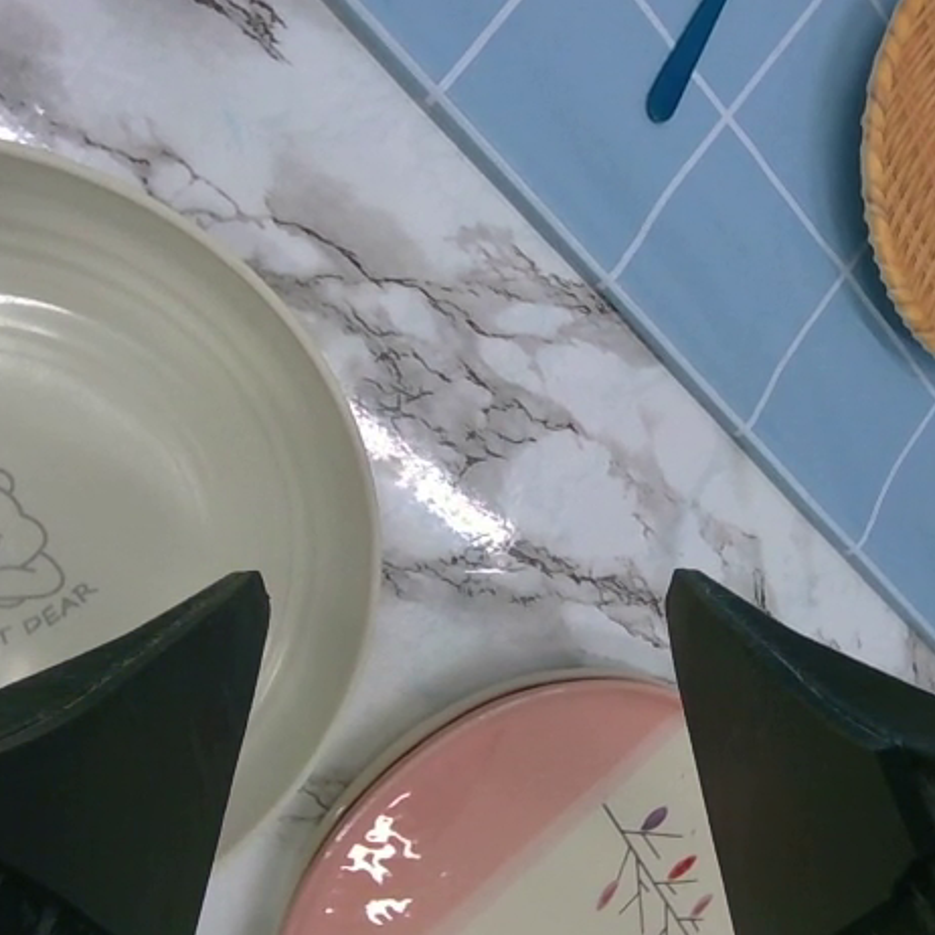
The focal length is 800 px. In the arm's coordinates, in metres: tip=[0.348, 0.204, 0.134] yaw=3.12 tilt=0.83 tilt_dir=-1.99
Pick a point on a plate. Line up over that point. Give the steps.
Plate: pixel (96, 426)
Where the gripper would land: (366, 527)
Error right in the image ≈ -0.067 m
Error up in the image ≈ 0.029 m
Image right, in the arm's axes = (cos(yaw), sin(yaw)) = (cos(3.12), sin(3.12)) = (-1.000, 0.022)
Image up, in the arm's axes = (-sin(yaw), cos(yaw)) = (-0.022, -1.000)
Move = error right × image right + error up × image up = -0.067 × (-1.000, 0.022) + 0.029 × (-0.022, -1.000) = (0.066, -0.030) m
Target = tip + move = (0.348, 0.204) + (0.066, -0.030) = (0.414, 0.174) m
Length of the move = √(0.066² + (-0.030)²) = 0.072 m
Lined up already (within 0.02 m)? 0.072 ≥ 0.02, so no
